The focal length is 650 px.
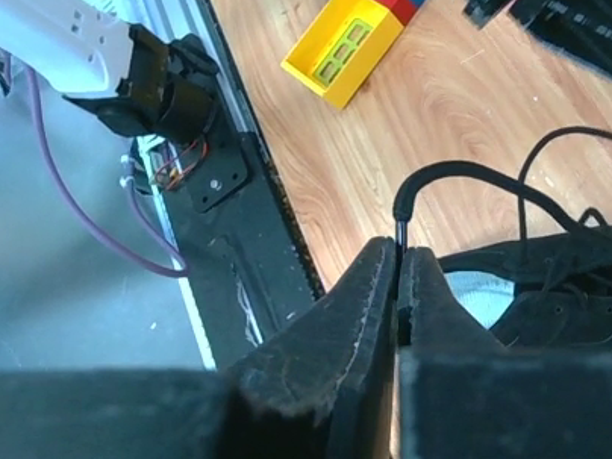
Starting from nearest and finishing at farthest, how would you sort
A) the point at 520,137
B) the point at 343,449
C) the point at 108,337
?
the point at 343,449 < the point at 520,137 < the point at 108,337

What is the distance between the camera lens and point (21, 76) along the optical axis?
0.900 m

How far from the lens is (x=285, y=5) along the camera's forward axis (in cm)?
66.5

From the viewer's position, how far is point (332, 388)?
0.237 feet

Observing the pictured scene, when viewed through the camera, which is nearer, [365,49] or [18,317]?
[365,49]

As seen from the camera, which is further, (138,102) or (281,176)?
(281,176)

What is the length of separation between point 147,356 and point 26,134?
0.364m

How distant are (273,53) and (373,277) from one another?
57.6cm

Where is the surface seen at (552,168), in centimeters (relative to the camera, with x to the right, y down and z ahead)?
(18.8, -4.6, 47.3)

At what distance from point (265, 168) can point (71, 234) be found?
0.855 ft

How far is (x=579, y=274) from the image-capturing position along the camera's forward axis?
36.3cm

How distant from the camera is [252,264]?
62.2 cm

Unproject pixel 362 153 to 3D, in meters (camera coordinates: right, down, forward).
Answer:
(0.052, -0.067, 0.577)

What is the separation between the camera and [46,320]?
2.531ft

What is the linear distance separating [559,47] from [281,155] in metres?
0.408

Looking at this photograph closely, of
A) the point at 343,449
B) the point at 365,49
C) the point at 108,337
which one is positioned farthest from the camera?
the point at 108,337

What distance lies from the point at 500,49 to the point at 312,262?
0.248 metres

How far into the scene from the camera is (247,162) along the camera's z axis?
64.2 cm

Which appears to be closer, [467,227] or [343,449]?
[343,449]

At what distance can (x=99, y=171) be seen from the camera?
2.537 feet

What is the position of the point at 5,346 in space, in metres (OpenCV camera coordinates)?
(-0.325, 0.126, 0.801)

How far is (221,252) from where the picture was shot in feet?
2.113

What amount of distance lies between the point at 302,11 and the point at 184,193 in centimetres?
21.8
